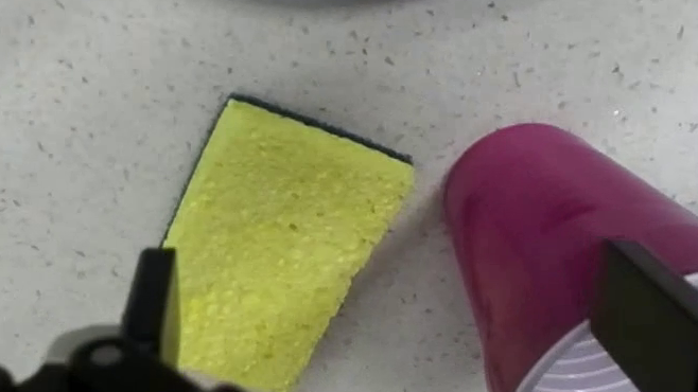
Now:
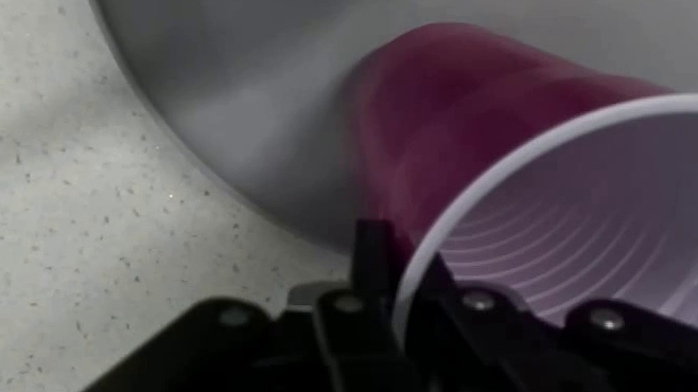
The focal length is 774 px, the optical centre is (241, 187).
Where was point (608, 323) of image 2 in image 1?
on the gripper
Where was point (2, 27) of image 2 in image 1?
out of view
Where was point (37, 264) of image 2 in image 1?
out of view
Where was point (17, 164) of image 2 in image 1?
out of view
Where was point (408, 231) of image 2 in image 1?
on the gripper
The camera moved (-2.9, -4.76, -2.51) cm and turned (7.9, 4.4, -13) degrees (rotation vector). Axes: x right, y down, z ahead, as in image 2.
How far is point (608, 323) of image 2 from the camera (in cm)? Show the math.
Match in image 1: it moves with the camera, so can't triangulate
Estimated depth ≈ 12.0 cm
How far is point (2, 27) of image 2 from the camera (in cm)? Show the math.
Match in image 1: out of view, so can't triangulate
Estimated depth ≈ 25.1 cm
